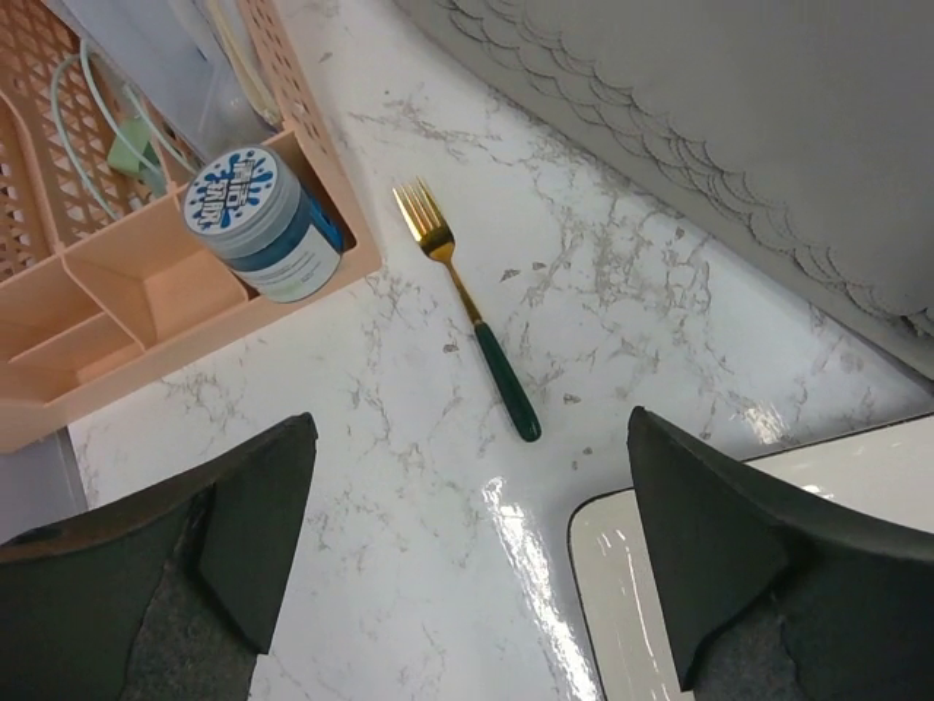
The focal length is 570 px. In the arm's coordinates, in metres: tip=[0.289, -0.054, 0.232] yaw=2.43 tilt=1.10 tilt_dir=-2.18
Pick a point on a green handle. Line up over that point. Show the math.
Green handle: pixel (520, 409)
Where the gripper would land: (545, 452)
Error right in the image ≈ -0.014 m
Error up in the image ≈ 0.027 m
Image right, in the arm's axes = (cos(yaw), sin(yaw)) = (cos(2.43), sin(2.43)) = (-0.757, 0.653)
Image up, in the arm's axes = (-sin(yaw), cos(yaw)) = (-0.653, -0.757)
Move = error right × image right + error up × image up = -0.014 × (-0.757, 0.653) + 0.027 × (-0.653, -0.757) = (-0.007, -0.030) m
New position = tip + move = (0.289, -0.054) + (-0.007, -0.030) = (0.282, -0.084) m
Distance to move = √((-0.007)² + (-0.030)²) = 0.031 m
Lined up before the move (within 0.02 m)? 0.031 ≥ 0.02, so no
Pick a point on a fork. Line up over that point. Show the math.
Fork: pixel (426, 222)
Where the gripper would land: (545, 452)
Error right in the image ≈ -0.074 m
Error up in the image ≈ 0.155 m
Image right, in the arm's axes = (cos(yaw), sin(yaw)) = (cos(2.43), sin(2.43)) = (-0.757, 0.653)
Image up, in the arm's axes = (-sin(yaw), cos(yaw)) = (-0.653, -0.757)
Move = error right × image right + error up × image up = -0.074 × (-0.757, 0.653) + 0.155 × (-0.653, -0.757) = (-0.045, -0.166) m
New position = tip + move = (0.289, -0.054) + (-0.045, -0.166) = (0.244, -0.220) m
Distance to move = √((-0.045)² + (-0.166)²) = 0.172 m
Lined up before the move (within 0.02 m)? 0.172 ≥ 0.02, so no
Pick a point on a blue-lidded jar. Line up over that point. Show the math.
Blue-lidded jar: pixel (248, 208)
Where the gripper would land: (545, 452)
Error right in the image ≈ -0.138 m
Error up in the image ≈ 0.123 m
Image right, in the arm's axes = (cos(yaw), sin(yaw)) = (cos(2.43), sin(2.43)) = (-0.757, 0.653)
Image up, in the arm's axes = (-sin(yaw), cos(yaw)) = (-0.653, -0.757)
Move = error right × image right + error up × image up = -0.138 × (-0.757, 0.653) + 0.123 × (-0.653, -0.757) = (0.024, -0.183) m
New position = tip + move = (0.289, -0.054) + (0.024, -0.183) = (0.313, -0.237) m
Distance to move = √(0.024² + (-0.183)²) = 0.185 m
Lined up before the move (within 0.02 m)? 0.185 ≥ 0.02, so no
